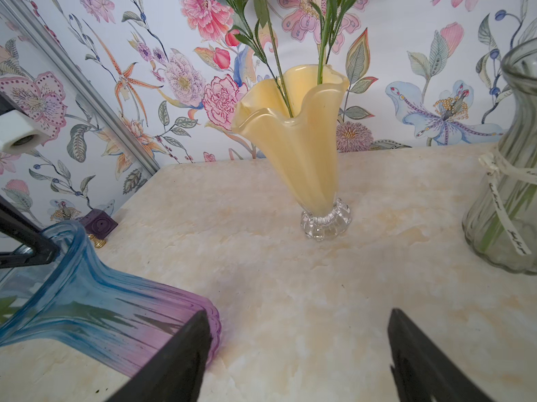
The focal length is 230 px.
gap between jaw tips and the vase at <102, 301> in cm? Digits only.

21.7

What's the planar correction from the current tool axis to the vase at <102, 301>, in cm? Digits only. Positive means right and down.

(-18.1, 8.7)

